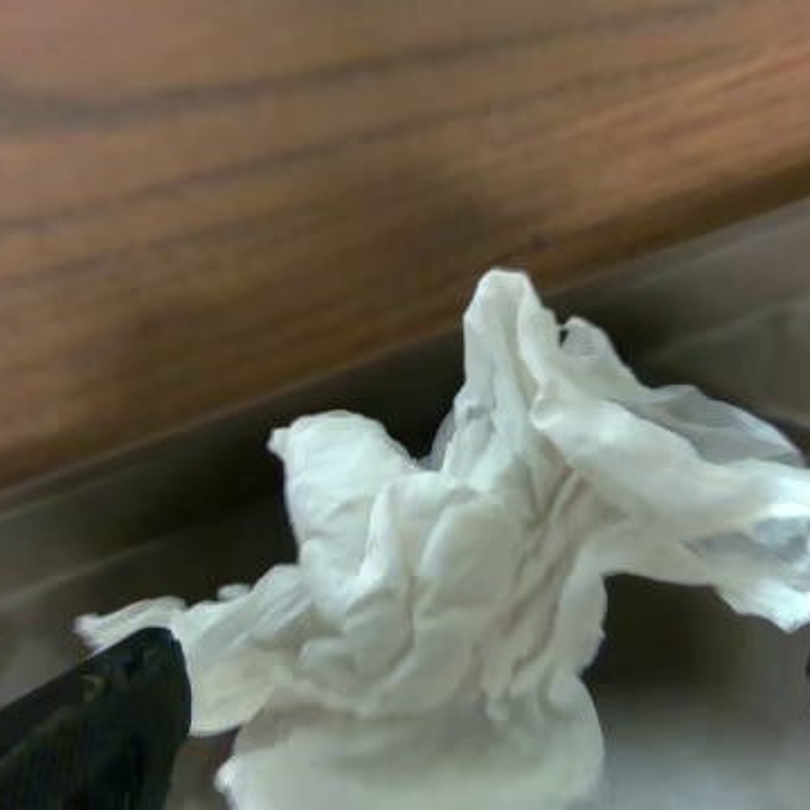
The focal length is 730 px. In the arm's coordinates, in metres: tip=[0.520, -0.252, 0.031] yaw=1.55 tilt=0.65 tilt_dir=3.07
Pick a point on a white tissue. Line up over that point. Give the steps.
White tissue: at (388, 664)
Spot straight below the gripper: (487, 658)
Error right in the picture: about -0.013 m
Error up in the picture: about -0.001 m
Picture right, in the arm's axes = (cos(yaw), sin(yaw)) = (cos(1.55), sin(1.55)) = (0.021, 1.000)
Picture up, in the arm's axes = (-sin(yaw), cos(yaw)) = (-1.000, 0.021)
Move = error right * picture right + error up * picture up = -0.013 * (0.021, 1.000) + (-0.001) * (-1.000, 0.021) = (0.001, -0.013) m
New position = tip + move = (0.520, -0.252) + (0.001, -0.013) = (0.521, -0.265) m
Distance to move = sqrt(0.001^2 + (-0.013)^2) = 0.013 m
Lined up before the move (within 0.02 m)? 0.013 < 0.02, so yes
